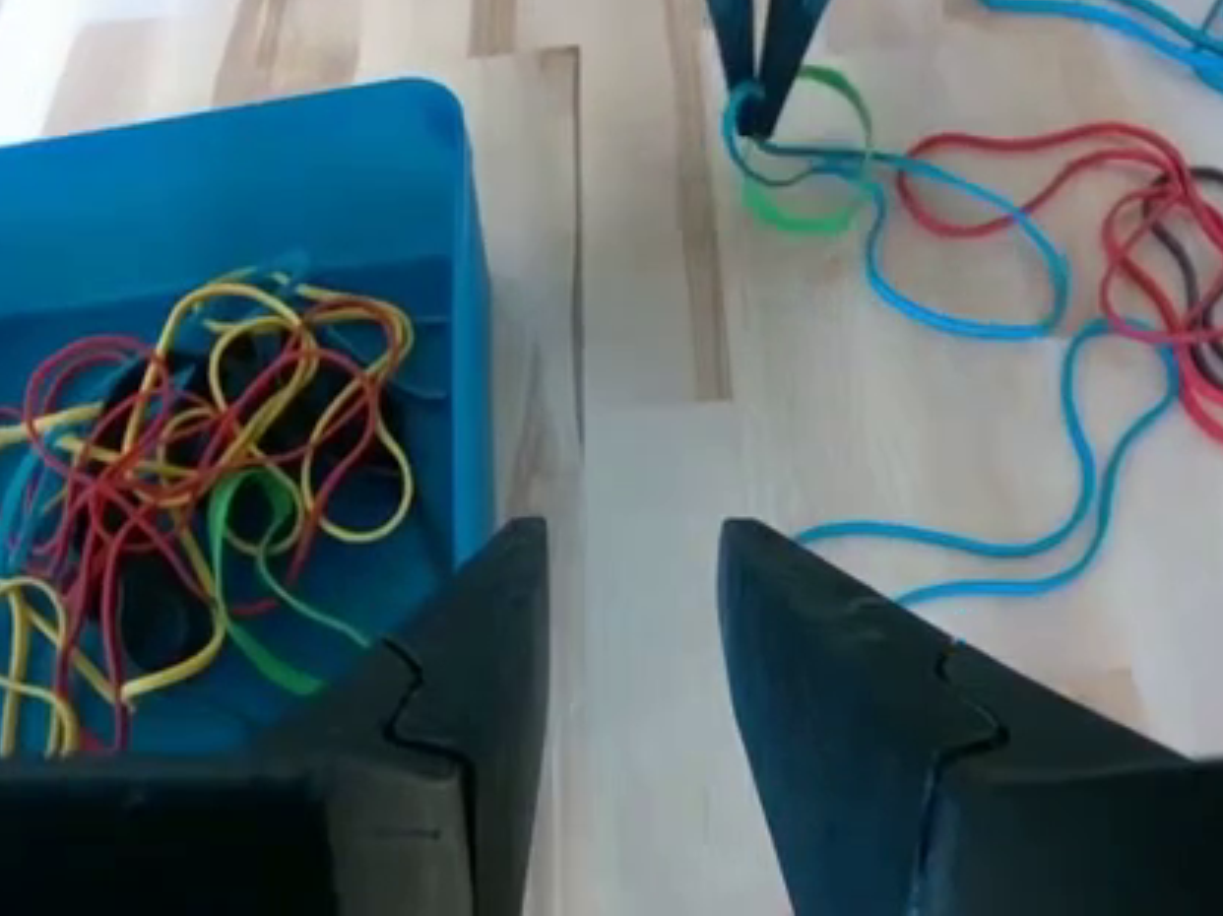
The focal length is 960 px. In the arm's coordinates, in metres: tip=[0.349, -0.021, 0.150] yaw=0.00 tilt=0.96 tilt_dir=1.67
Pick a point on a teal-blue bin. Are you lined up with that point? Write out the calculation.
Teal-blue bin: at (39, 178)
Going straight down, the gripper lands at: (674, 811)
Gap right in the picture ≈ -0.177 m
Gap up in the picture ≈ 0.171 m
Picture right, in the arm's axes = (cos(yaw), sin(yaw)) = (cos(0.00), sin(0.00)) = (1.000, 0.000)
Picture up, in the arm's axes = (-sin(yaw), cos(yaw)) = (0.000, 1.000)
Move = gap right × picture right + gap up × picture up = -0.177 × (1.000, 0.000) + 0.171 × (0.000, 1.000) = (-0.177, 0.171) m
Goal = tip + move = (0.349, -0.021) + (-0.177, 0.171) = (0.172, 0.150) m
Distance to move = √((-0.177)² + 0.171²) = 0.246 m
Lined up (within 0.02 m)? 0.246 ≥ 0.02, so no
